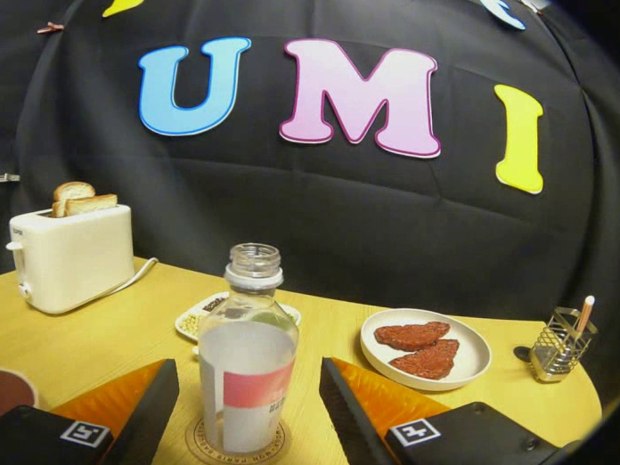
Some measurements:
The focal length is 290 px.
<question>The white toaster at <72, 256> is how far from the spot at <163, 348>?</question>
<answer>The distance is about 21.1 cm.</answer>
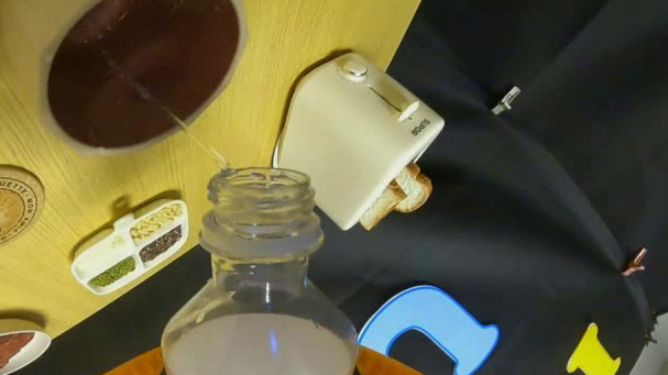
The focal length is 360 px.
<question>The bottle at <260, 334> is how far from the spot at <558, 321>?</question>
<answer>The distance is about 99.2 cm.</answer>
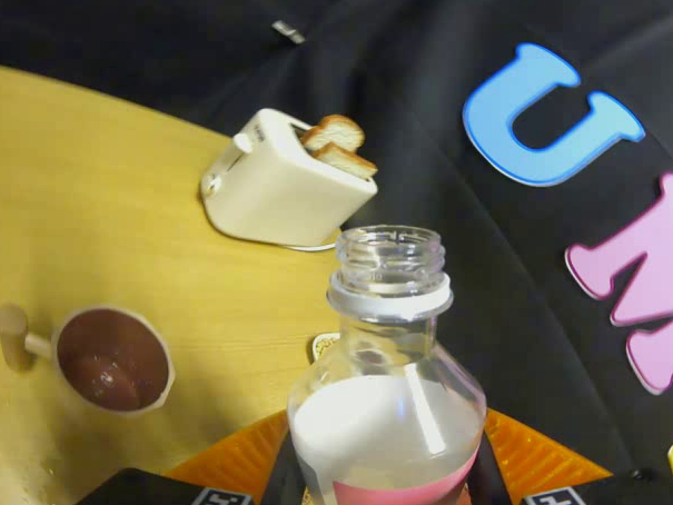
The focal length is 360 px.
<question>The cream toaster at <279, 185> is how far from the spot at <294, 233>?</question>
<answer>The distance is about 12.0 cm.</answer>
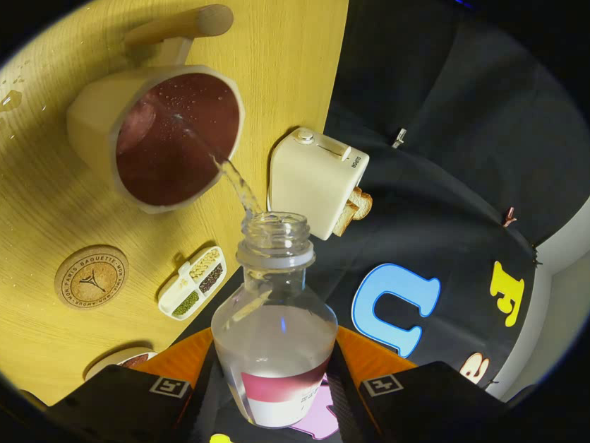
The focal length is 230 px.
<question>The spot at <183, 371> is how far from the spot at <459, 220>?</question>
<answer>The distance is about 109.7 cm.</answer>
